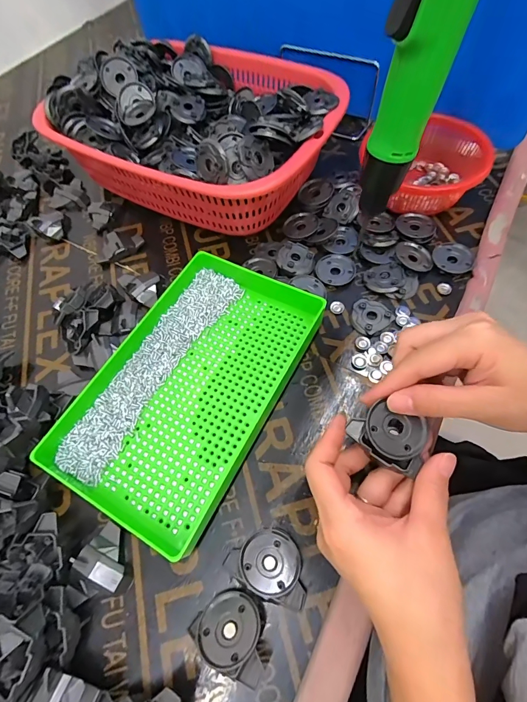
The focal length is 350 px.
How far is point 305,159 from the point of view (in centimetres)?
35.4

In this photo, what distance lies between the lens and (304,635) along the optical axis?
245 millimetres

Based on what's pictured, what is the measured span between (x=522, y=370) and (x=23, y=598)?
35.9 centimetres

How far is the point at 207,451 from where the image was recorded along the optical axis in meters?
0.298

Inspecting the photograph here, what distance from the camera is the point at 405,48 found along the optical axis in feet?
0.603

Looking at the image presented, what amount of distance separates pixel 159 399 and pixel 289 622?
0.201m

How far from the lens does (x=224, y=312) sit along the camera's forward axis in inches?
14.23

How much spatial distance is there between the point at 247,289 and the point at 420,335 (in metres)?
0.187

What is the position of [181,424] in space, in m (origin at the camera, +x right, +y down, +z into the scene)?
(-0.073, 0.065, 0.311)

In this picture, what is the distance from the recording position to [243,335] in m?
0.350

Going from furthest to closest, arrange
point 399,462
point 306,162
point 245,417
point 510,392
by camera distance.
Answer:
point 306,162 > point 245,417 > point 399,462 > point 510,392

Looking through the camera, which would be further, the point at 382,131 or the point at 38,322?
the point at 38,322

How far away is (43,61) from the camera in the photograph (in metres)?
0.694

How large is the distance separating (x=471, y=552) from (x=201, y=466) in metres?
0.233

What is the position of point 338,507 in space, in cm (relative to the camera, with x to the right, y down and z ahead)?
(4.6, 9.6, 21.6)

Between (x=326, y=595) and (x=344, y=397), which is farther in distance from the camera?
(x=344, y=397)

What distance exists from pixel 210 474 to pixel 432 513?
6.49 inches

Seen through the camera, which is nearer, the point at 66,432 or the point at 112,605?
the point at 112,605

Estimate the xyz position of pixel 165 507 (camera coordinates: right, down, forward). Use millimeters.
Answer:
(-78, 125, 280)

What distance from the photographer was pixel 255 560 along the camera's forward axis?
25.2cm

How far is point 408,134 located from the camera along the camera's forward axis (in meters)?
0.223

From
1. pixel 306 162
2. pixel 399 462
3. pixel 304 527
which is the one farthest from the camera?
pixel 306 162

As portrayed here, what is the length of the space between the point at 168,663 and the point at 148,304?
12.34 inches
